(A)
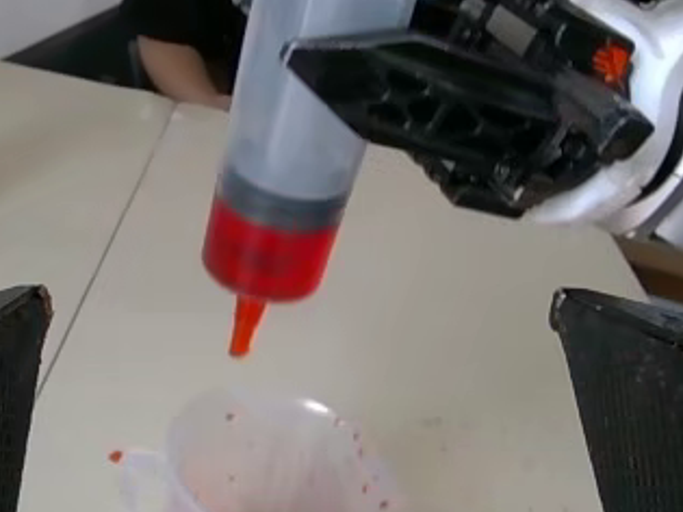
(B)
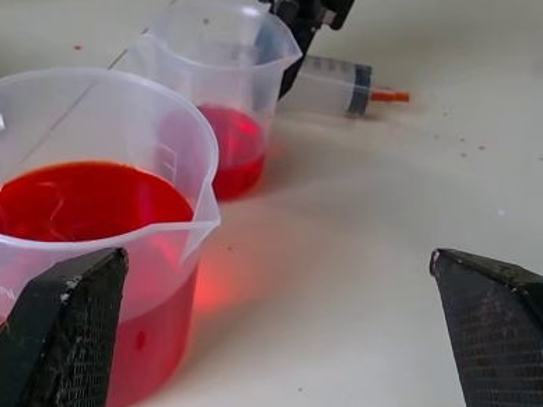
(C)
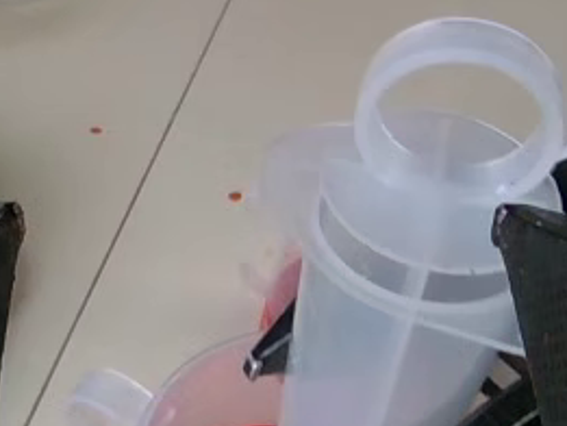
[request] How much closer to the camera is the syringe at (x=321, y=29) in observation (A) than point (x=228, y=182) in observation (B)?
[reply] 0.103 meters
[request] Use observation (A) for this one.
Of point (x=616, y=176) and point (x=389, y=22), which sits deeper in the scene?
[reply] point (x=616, y=176)
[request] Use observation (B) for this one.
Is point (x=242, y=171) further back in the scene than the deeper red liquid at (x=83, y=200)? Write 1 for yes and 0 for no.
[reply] 1
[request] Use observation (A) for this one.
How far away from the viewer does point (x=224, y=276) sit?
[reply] 0.250 meters
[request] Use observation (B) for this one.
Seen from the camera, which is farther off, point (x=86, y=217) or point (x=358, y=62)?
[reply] point (x=358, y=62)
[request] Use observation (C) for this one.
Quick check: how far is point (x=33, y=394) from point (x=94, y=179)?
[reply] 0.127 meters
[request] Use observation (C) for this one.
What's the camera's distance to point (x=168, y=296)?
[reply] 0.372 meters
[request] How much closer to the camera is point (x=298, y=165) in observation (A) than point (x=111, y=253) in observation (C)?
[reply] 0.153 meters
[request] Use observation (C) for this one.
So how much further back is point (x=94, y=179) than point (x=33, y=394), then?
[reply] 0.093 meters
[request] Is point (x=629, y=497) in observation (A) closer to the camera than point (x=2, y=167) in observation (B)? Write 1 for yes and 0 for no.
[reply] 1
